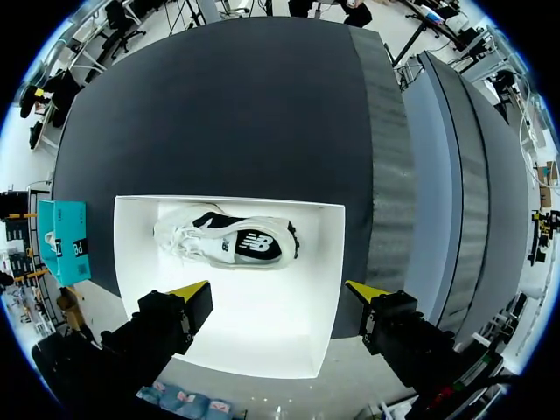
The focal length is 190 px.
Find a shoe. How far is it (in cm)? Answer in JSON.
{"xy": [197, 232], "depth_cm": 28.8}
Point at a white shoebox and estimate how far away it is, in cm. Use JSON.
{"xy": [267, 328], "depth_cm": 36.6}
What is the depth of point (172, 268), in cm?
37.2
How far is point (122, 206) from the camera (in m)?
0.25
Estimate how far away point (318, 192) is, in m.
0.36
